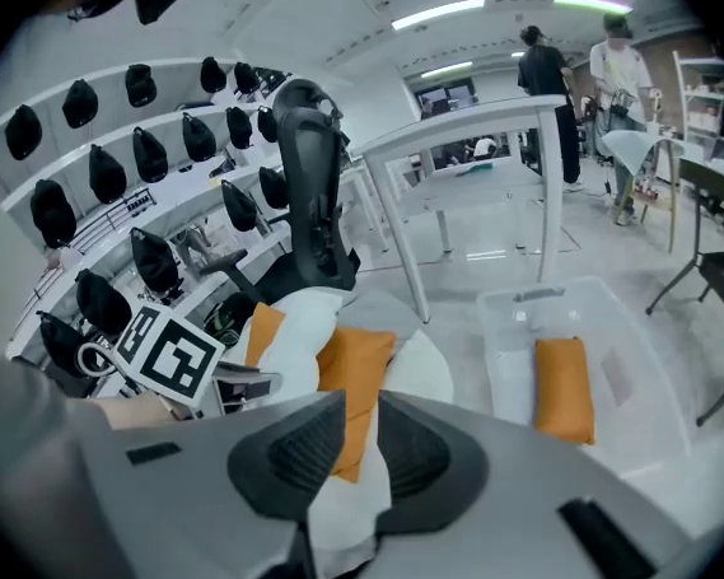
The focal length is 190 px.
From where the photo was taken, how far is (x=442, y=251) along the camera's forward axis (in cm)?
142.5

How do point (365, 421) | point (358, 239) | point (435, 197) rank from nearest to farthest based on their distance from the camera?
point (365, 421)
point (435, 197)
point (358, 239)

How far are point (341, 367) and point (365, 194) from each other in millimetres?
1482

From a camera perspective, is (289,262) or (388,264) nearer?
(289,262)

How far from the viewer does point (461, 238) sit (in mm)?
1469

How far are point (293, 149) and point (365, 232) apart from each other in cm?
217.0

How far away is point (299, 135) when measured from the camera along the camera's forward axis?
441 millimetres

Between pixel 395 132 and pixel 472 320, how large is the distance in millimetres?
815

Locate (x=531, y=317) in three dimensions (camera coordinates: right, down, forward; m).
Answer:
(0.589, 0.092, 0.536)

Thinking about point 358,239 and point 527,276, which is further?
point 358,239

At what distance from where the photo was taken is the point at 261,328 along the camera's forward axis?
59.6cm

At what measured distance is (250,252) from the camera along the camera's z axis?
0.909 m

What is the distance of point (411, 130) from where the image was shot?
414 mm

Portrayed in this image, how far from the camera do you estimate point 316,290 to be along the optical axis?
2.156 feet

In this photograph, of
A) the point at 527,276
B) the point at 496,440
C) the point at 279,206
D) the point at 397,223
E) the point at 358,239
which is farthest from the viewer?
the point at 358,239

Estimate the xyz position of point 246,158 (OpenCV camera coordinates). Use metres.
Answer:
(-0.944, -1.083, 1.272)

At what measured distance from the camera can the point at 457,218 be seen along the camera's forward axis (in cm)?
182.7

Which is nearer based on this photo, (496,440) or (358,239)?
(496,440)

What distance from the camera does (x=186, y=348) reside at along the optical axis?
12.4 cm

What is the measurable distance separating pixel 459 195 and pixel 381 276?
1.010 meters

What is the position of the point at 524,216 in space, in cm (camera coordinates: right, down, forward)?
(144.5, -66.1, 135.8)

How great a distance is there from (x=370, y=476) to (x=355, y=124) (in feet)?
17.593

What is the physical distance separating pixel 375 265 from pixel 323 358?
1.312 m
